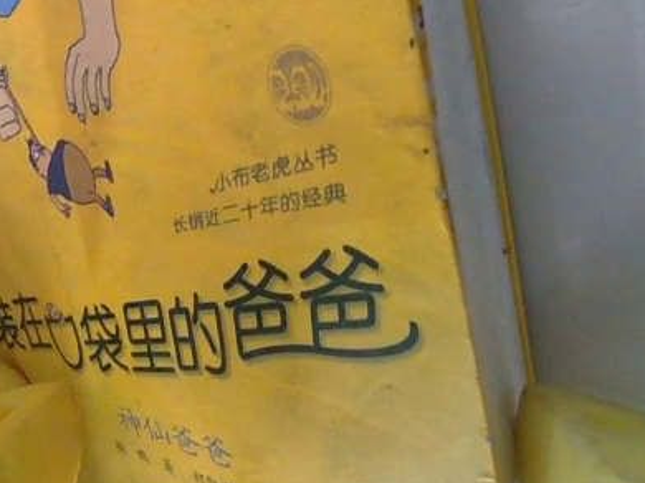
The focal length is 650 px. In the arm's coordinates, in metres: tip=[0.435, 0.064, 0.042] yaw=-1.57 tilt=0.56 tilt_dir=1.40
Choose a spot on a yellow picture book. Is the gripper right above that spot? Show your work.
Yellow picture book: at (133, 2)
Where the gripper would land: (317, 392)
Offset right in the image ≈ -0.034 m
Offset up in the image ≈ 0.055 m
Image right, in the arm's axes = (cos(yaw), sin(yaw)) = (cos(-1.57), sin(-1.57)) = (0.001, -1.000)
Image up, in the arm's axes = (-sin(yaw), cos(yaw)) = (1.000, 0.001)
Move = offset right · image right + offset up · image up = -0.034 · (0.001, -1.000) + 0.055 · (1.000, 0.001) = (0.055, 0.034) m
New position = tip + move = (0.435, 0.064) + (0.055, 0.034) = (0.490, 0.098) m
Distance to move = √(0.055² + 0.034²) = 0.065 m
Lined up (within 0.02 m)? 0.065 ≥ 0.02, so no
